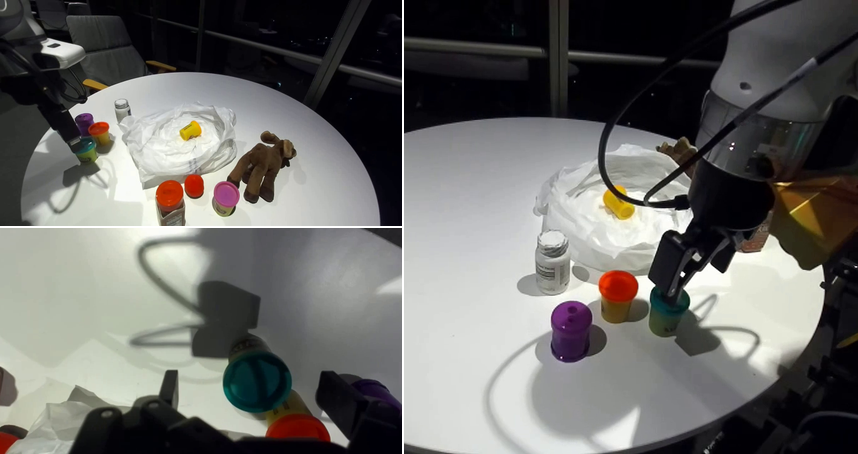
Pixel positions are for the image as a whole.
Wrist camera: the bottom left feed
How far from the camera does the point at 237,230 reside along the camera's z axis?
0.204 meters

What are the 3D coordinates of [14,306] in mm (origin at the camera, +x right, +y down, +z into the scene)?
(-171, -32, 240)

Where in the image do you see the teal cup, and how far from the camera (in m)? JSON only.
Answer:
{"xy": [256, 381], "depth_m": 0.203}

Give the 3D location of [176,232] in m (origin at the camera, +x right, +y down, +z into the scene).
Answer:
(-0.019, -0.086, 0.207)

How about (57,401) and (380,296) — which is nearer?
(380,296)

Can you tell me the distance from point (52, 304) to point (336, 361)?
0.267 m

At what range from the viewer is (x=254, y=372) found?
0.200 metres

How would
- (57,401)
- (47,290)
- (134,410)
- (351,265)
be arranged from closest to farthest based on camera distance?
(134,410)
(351,265)
(47,290)
(57,401)

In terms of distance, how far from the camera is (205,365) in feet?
0.842

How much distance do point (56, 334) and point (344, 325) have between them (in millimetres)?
266

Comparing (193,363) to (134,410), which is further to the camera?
(193,363)

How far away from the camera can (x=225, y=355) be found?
251 mm

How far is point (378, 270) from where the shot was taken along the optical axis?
0.212 meters

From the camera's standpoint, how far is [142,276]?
0.223 metres

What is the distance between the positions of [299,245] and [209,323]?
0.096 metres

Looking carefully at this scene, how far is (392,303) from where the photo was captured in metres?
0.222

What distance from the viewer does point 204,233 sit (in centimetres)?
20.6

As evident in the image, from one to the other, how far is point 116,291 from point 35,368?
126 millimetres
